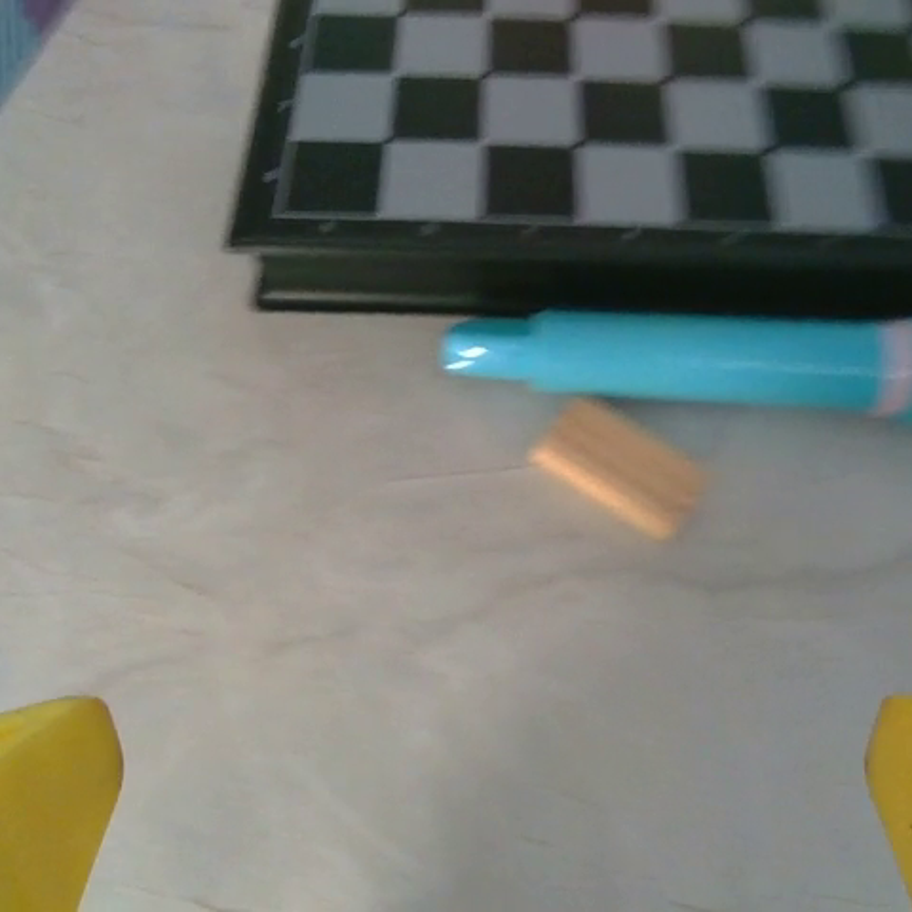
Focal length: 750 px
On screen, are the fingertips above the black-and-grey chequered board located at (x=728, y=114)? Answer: no
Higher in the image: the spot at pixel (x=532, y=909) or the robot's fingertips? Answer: the robot's fingertips
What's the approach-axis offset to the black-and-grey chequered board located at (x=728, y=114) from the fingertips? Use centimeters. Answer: 28.2
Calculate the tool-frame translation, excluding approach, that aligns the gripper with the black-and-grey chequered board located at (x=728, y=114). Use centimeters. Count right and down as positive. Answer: 10.4, -6.5
